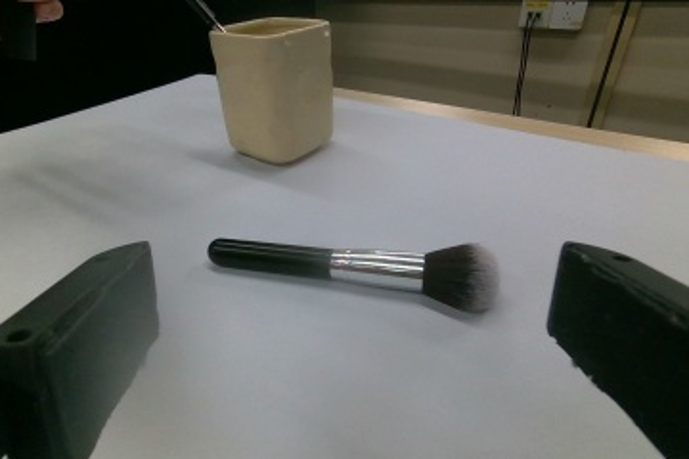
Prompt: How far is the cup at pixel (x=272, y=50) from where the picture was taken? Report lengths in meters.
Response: 0.311 m

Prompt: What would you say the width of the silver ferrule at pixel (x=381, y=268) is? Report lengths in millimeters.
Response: 18 mm

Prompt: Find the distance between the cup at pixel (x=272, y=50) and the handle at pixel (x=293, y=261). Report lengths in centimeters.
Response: 17.0 cm

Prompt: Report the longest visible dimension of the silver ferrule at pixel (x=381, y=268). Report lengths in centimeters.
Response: 4.8 cm

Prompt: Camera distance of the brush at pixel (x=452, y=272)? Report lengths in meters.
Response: 0.209 m

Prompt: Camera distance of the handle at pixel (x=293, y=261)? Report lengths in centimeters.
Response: 23.9 cm

